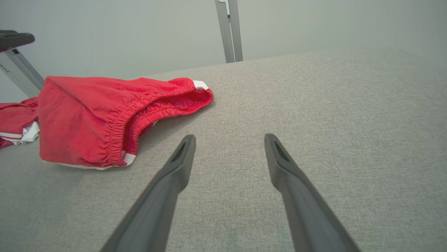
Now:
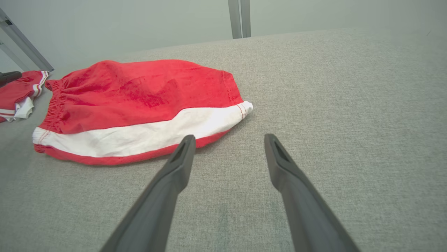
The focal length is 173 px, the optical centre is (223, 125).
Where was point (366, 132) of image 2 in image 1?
[342, 143]
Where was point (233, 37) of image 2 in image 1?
[226, 62]
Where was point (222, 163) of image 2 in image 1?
[215, 176]
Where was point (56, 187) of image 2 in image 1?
[62, 205]
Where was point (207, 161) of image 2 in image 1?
[202, 175]
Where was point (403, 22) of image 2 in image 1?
[382, 41]
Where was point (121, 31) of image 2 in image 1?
[122, 58]
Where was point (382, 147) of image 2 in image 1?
[356, 156]
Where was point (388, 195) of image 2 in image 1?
[364, 199]
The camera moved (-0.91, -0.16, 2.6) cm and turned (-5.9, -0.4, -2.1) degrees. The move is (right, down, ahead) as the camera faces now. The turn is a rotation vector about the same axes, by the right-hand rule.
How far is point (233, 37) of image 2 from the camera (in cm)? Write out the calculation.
In image 1: (226, 62)
Lens distortion: small
With the camera's turn undone = (226, 62) rotated by (5.9, 0.4, 2.1) degrees = (230, 41)
Shift in y = 41 − 37 = 4 px, too small to triangulate
Depth ≈ 70.0 cm
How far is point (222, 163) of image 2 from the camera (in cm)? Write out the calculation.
In image 1: (215, 176)
Lens distortion: small
With the camera's turn undone = (215, 176) rotated by (5.9, 0.4, 2.1) degrees = (215, 157)
Shift in x = 215 − 222 = -7 px, too small to triangulate
Depth ≈ 19.1 cm
